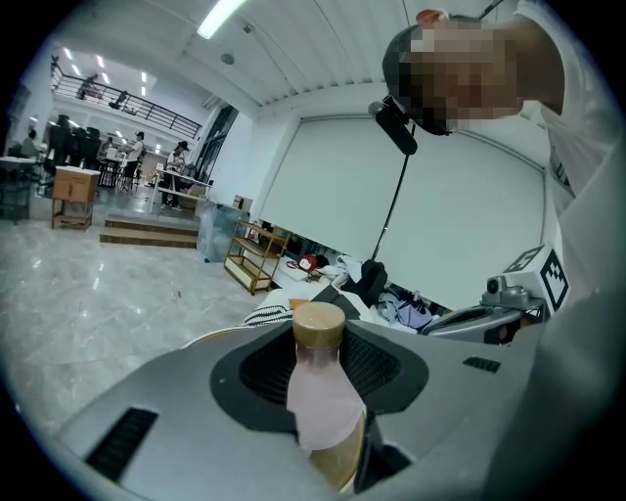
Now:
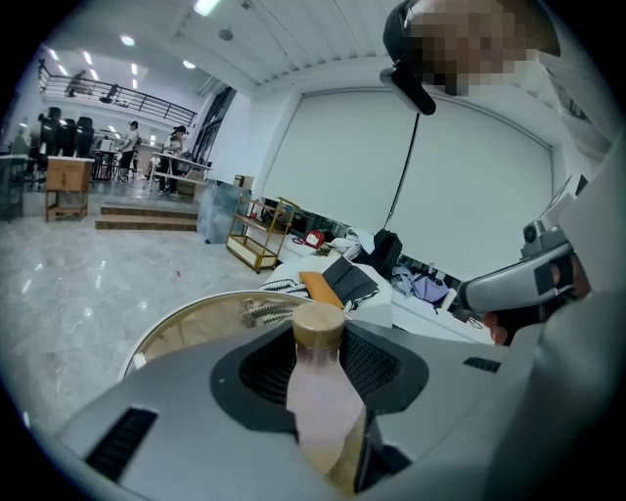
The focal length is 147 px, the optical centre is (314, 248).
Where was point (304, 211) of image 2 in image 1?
[298, 237]
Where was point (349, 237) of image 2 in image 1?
[339, 264]
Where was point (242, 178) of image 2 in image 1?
[241, 200]
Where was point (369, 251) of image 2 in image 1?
[356, 280]
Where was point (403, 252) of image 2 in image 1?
[390, 280]
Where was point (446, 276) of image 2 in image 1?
[432, 303]
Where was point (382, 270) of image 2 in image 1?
[367, 299]
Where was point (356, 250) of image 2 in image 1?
[344, 278]
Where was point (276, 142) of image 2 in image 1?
[274, 166]
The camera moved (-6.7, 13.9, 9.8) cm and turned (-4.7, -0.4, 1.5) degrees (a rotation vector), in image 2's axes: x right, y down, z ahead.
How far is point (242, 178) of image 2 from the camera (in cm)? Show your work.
Match in image 1: (241, 200)
Lens distortion: too large to triangulate
Depth by eye ≈ 188.5 cm
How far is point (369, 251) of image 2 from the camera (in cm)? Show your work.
Match in image 1: (356, 280)
Lens distortion: small
Corrected for the turn = (356, 280) rotated by (4.7, 0.4, -1.5) degrees = (357, 267)
Parallax in y = 267 − 251 = 16 px
Pixels from centre = 267 − 248 = 19 px
Depth = (focal length × move down − pixels from centre × move ahead) ÷ parallax = (147 × 13.9 − 19 × 9.8) ÷ 16 = (2043.3 − 186.2) ÷ 16 = 1857.1 ÷ 16 = 116.1 cm
